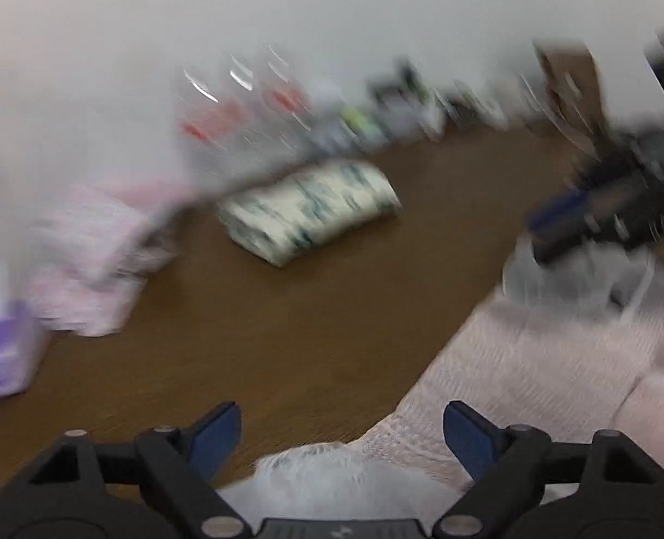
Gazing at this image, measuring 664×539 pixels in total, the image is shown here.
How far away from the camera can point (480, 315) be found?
1.103 ft

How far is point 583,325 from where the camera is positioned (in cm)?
30.7

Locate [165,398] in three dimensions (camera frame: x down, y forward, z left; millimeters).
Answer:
(107, 315, 143)

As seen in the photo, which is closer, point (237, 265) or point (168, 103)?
point (237, 265)

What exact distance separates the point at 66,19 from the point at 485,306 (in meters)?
0.689

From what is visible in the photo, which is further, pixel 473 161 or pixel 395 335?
pixel 473 161

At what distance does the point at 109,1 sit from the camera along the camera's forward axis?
1.491ft

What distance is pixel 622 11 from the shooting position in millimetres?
885

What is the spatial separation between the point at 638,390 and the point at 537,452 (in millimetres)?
255

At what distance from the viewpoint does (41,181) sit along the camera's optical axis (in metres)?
0.521

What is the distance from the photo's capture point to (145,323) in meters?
0.405

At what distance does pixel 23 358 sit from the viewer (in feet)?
1.181

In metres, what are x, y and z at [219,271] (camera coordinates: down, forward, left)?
(0.001, 0.471, 0.134)

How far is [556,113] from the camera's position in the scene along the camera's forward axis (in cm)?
86.1

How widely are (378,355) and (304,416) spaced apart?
3.21 inches

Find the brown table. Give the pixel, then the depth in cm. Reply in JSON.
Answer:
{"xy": [294, 321], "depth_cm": 37.6}

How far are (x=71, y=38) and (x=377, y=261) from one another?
1.864 feet

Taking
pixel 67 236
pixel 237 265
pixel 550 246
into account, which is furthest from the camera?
pixel 67 236
